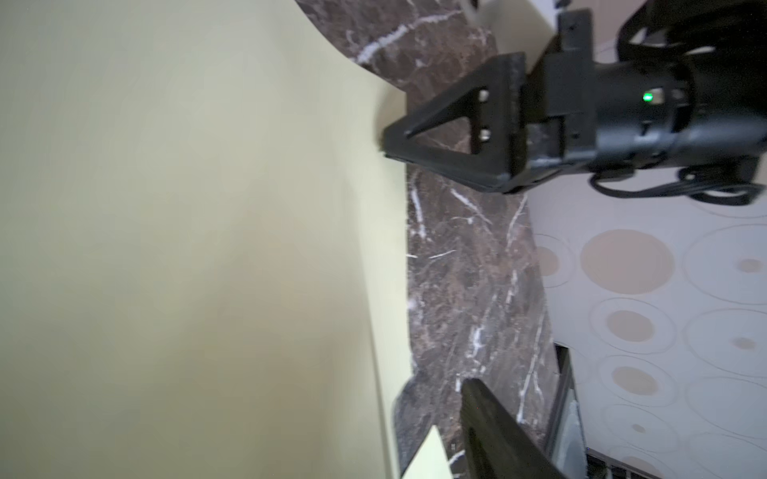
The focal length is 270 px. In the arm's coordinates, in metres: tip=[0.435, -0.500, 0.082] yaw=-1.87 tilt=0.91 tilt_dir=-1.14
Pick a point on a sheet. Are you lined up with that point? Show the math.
Sheet: pixel (187, 249)
Going straight down, the gripper lands at: (297, 350)
Offset right in the image ≈ -0.050 m
Offset up in the image ≈ 0.048 m
Image right, in the arm's axes = (cos(yaw), sin(yaw)) = (cos(-1.87), sin(-1.87)) = (-0.295, -0.956)
Image up, in the arm's axes = (-sin(yaw), cos(yaw)) = (0.956, -0.295)
Move = offset right · image right + offset up · image up = -0.050 · (-0.295, -0.956) + 0.048 · (0.956, -0.295) = (0.061, 0.034) m
Goal = tip + move = (0.435, -0.500) + (0.061, 0.034) = (0.496, -0.466) m
Length of the move = √(0.061² + 0.034²) = 0.070 m
Lined up (within 0.02 m)? 0.070 ≥ 0.02, so no
